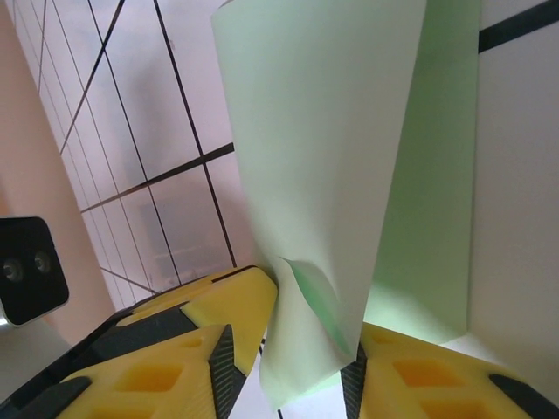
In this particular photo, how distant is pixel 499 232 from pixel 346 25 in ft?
0.21

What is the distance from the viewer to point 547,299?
0.07m

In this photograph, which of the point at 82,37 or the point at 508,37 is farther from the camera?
the point at 82,37

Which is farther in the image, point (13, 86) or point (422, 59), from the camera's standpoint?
point (13, 86)

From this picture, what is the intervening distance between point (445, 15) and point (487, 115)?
0.02m

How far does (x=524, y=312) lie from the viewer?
0.08 meters

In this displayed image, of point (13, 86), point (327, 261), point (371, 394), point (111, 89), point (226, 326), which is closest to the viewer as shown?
point (371, 394)

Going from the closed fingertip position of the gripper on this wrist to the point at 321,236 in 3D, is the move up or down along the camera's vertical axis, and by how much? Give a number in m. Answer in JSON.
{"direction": "up", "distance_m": 0.027}

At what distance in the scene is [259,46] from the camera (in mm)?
117

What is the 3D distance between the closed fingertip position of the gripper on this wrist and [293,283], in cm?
3.9

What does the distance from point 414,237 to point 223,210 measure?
0.10m

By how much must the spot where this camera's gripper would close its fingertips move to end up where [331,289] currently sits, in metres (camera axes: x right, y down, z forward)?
(0.014, -0.011, 0.015)

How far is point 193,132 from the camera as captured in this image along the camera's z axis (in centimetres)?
17.5

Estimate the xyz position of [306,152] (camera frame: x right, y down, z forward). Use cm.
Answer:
(0.9, -1.9, 11.1)

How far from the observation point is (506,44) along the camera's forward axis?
0.213 feet

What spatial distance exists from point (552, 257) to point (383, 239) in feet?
0.13

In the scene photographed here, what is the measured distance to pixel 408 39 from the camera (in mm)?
77

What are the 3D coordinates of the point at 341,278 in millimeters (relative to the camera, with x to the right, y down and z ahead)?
(19, 20, 104)

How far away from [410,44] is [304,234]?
6.6cm

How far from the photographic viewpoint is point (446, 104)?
3.00 inches

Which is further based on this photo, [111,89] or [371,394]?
[111,89]

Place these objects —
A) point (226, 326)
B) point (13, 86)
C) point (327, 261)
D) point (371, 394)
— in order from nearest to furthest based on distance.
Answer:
1. point (371, 394)
2. point (226, 326)
3. point (327, 261)
4. point (13, 86)

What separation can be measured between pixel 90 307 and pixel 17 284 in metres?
0.55

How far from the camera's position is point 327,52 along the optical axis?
9.5 centimetres

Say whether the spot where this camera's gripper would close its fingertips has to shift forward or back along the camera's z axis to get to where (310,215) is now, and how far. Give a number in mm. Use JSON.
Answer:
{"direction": "forward", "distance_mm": 22}

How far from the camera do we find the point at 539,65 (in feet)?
0.20

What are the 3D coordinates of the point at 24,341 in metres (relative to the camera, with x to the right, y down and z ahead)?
(-0.112, 0.057, 0.151)
